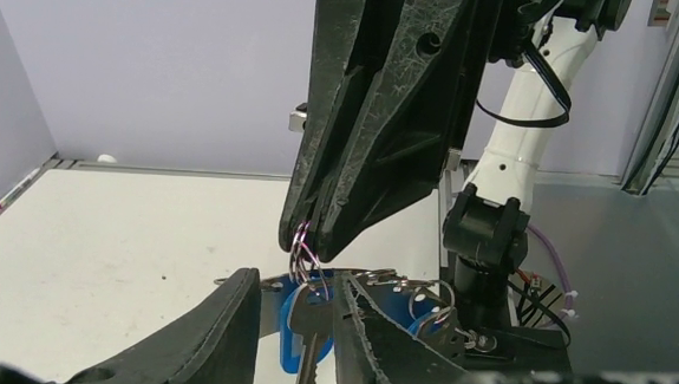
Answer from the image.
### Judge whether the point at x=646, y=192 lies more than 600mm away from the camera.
Yep.

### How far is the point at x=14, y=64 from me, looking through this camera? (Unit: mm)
875mm.

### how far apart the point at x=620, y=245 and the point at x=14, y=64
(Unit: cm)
101.1cm.

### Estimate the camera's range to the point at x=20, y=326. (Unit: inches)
23.9in.

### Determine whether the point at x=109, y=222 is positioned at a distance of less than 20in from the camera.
Nope.

